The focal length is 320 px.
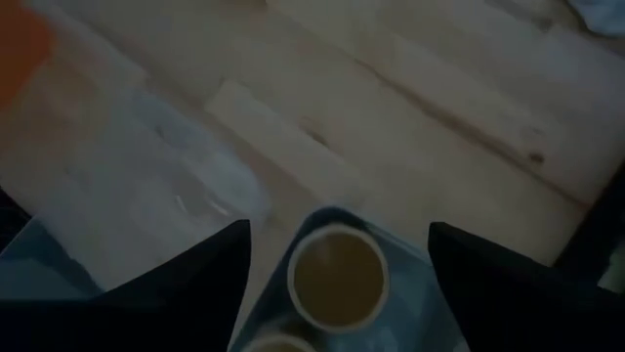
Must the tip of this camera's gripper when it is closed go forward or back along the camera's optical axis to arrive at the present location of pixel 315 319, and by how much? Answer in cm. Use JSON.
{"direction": "forward", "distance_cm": 6.8}

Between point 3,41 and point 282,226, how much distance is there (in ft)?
1.14

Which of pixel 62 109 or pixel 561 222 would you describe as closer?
pixel 561 222

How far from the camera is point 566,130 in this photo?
0.952 feet

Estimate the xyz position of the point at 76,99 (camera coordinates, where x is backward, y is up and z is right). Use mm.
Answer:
(-354, 88, -269)

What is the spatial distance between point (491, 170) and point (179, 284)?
0.30 meters

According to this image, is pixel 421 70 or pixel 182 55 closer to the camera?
pixel 421 70

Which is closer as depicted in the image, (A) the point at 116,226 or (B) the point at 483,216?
(B) the point at 483,216

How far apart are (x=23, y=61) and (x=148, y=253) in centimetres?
26.2

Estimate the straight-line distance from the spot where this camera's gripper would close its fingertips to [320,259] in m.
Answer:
0.08

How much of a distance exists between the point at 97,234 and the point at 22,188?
10.7 centimetres

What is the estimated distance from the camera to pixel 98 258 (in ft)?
1.05

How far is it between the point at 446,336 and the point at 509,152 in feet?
0.58

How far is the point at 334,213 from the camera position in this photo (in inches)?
11.89

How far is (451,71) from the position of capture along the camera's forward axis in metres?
0.31

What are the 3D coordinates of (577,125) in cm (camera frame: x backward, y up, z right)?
(-29.0, 4.8, 24.4)

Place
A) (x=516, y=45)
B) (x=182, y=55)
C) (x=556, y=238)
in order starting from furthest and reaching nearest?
1. (x=182, y=55)
2. (x=516, y=45)
3. (x=556, y=238)

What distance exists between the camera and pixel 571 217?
0.912ft

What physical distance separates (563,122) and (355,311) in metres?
0.27

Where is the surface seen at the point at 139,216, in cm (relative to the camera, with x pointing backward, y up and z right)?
(-32.3, -4.0, -18.0)

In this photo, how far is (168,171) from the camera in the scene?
12.90 inches

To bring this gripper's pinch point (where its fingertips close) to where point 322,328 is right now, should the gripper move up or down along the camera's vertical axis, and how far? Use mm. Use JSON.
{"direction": "down", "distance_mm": 65}

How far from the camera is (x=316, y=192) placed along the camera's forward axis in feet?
1.01

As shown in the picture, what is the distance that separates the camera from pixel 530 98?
0.30 metres

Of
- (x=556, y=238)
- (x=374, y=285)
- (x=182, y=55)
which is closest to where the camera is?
(x=374, y=285)

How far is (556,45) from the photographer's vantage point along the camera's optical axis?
0.998 feet

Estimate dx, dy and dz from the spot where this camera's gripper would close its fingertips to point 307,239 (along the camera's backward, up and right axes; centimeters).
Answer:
(-7.9, -1.8, -1.5)
